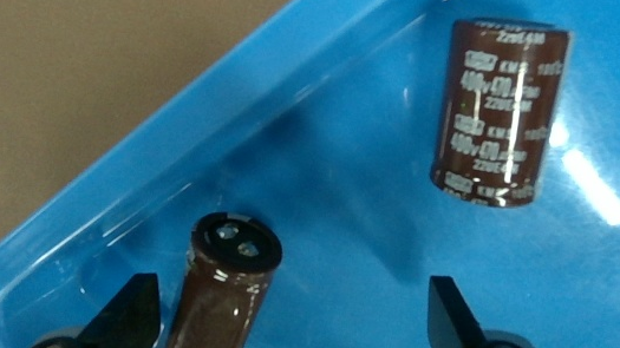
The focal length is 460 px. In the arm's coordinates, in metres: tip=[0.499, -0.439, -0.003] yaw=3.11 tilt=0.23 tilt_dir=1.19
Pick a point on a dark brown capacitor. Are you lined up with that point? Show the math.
Dark brown capacitor: at (506, 66)
Spot straight below the gripper: (295, 293)
Offset right in the image ≈ 0.058 m
Offset up in the image ≈ 0.089 m
Image right, in the arm's axes = (cos(yaw), sin(yaw)) = (cos(3.11), sin(3.11)) = (-1.000, 0.032)
Image up, in the arm's axes = (-sin(yaw), cos(yaw)) = (-0.032, -1.000)
Move = offset right × image right + offset up × image up = 0.058 × (-1.000, 0.032) + 0.089 × (-0.032, -1.000) = (-0.061, -0.087) m
Goal = tip + move = (0.499, -0.439) + (-0.061, -0.087) = (0.438, -0.526) m
Distance to move = √((-0.061)² + (-0.087)²) = 0.106 m
Lined up (within 0.02 m)? 0.106 ≥ 0.02, so no
